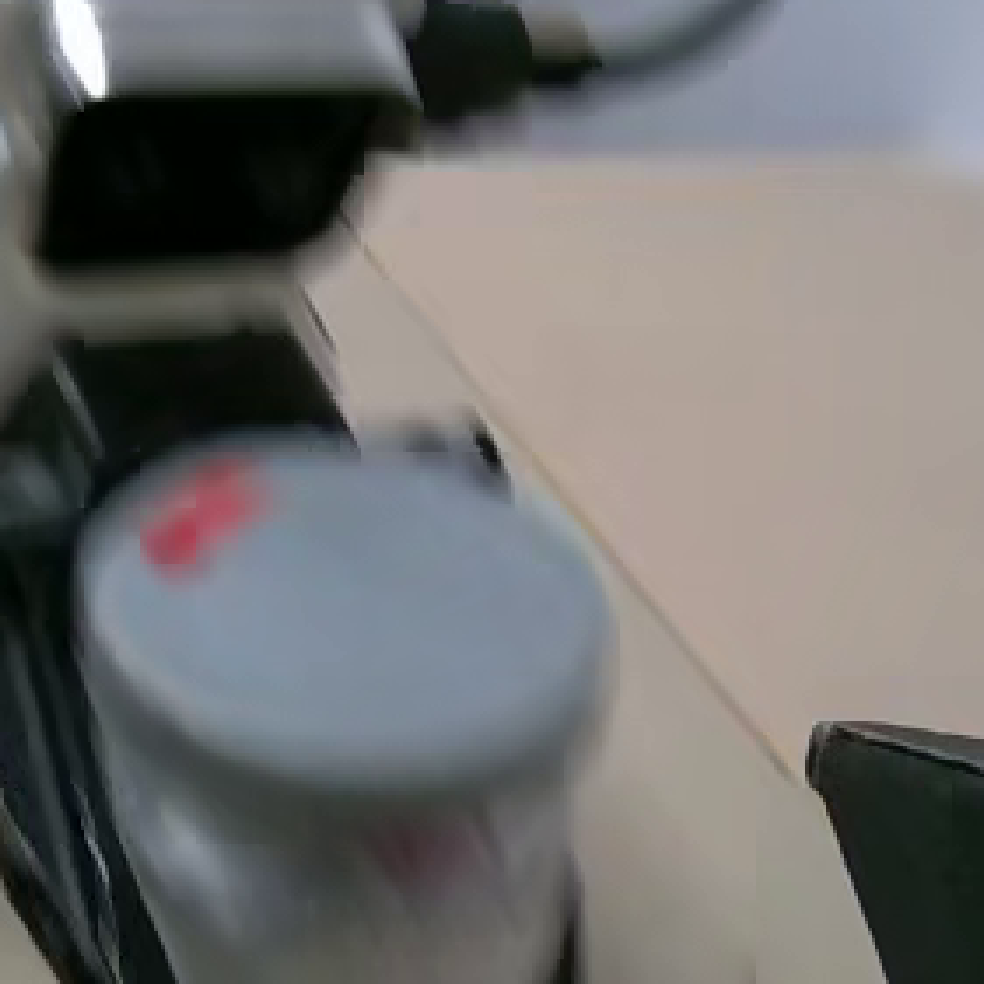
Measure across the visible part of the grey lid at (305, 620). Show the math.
Physical size ≈ 4.6 cm
Opposite edges: (83, 610), (607, 635)
Apparent size = √((607 - 83)² + (635 - 610)²) = 525 px
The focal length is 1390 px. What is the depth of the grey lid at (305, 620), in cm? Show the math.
Distance from the camera = focal length · physical size / apparent size = 1390 · 4.6 / 525 = 12.2 cm
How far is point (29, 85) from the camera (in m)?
0.147
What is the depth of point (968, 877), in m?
0.084
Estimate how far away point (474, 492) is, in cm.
13.6
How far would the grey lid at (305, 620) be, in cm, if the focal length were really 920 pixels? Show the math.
Distance from the camera = focal length · physical size / apparent size = 920 · 4.6 / 525 = 8.1 cm
